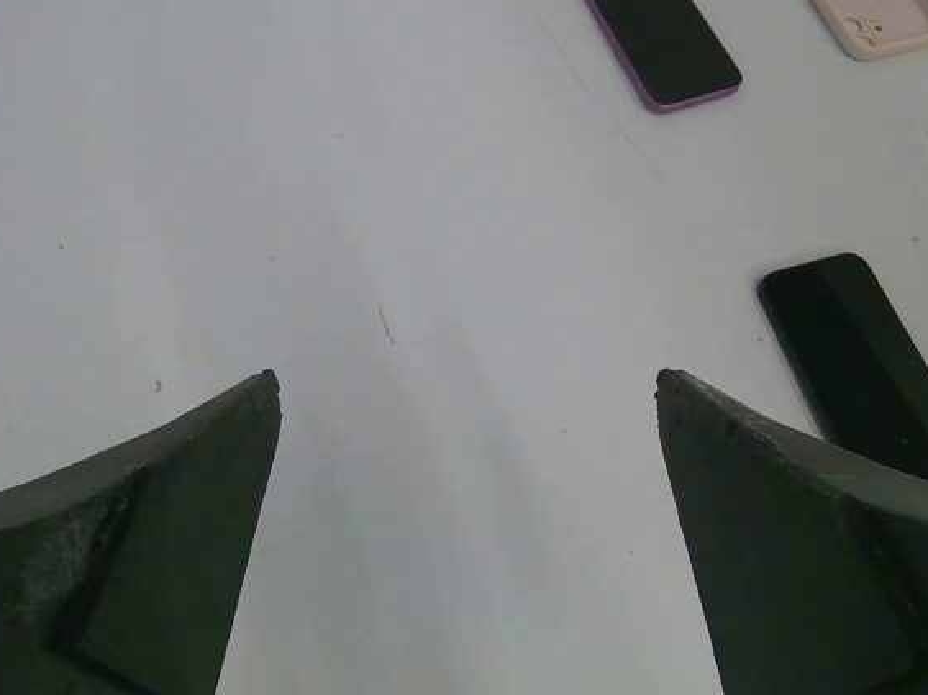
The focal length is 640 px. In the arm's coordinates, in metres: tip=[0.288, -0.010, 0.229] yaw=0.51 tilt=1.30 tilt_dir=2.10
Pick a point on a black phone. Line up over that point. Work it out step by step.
Black phone: pixel (877, 400)
Spot straight below the gripper: (502, 499)
Offset right in the picture ≈ 0.211 m
Offset up in the picture ≈ 0.051 m
Picture right, in the arm's axes = (cos(yaw), sin(yaw)) = (cos(0.51), sin(0.51)) = (0.873, 0.488)
Picture up, in the arm's axes = (-sin(yaw), cos(yaw)) = (-0.488, 0.873)
Move = offset right × picture right + offset up × picture up = 0.211 × (0.873, 0.488) + 0.051 × (-0.488, 0.873) = (0.159, 0.147) m
Goal = tip + move = (0.288, -0.010) + (0.159, 0.147) = (0.447, 0.137) m
Length of the move = √(0.159² + 0.147²) = 0.217 m
Lined up already (within 0.02 m)? 0.217 ≥ 0.02, so no
